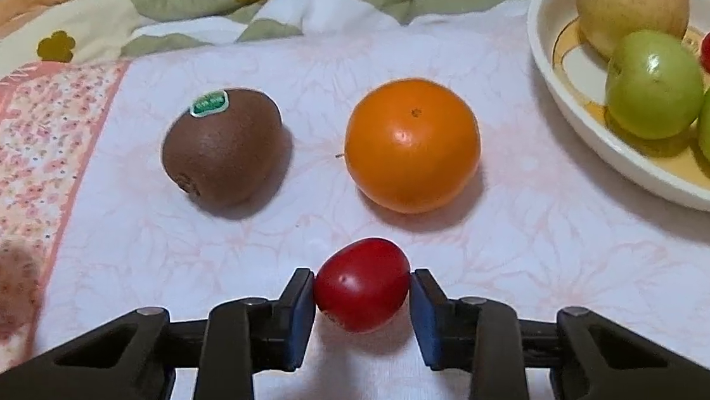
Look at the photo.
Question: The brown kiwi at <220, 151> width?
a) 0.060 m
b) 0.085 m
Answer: a

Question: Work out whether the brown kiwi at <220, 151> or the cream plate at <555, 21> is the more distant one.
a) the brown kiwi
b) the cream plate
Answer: b

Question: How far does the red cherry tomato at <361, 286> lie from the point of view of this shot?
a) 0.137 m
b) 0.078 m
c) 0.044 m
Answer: a

